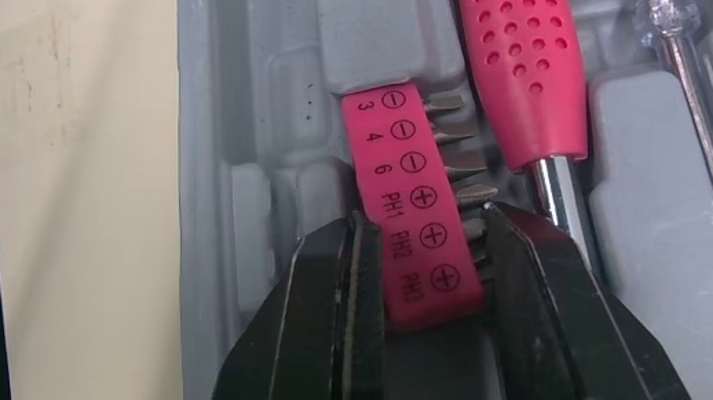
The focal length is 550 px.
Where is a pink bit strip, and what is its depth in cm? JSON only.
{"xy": [398, 168], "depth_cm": 10.6}
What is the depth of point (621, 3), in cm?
11.0
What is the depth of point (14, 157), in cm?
14.2
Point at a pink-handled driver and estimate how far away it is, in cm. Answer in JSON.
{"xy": [505, 17], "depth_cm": 10.6}
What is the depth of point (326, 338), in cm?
6.3
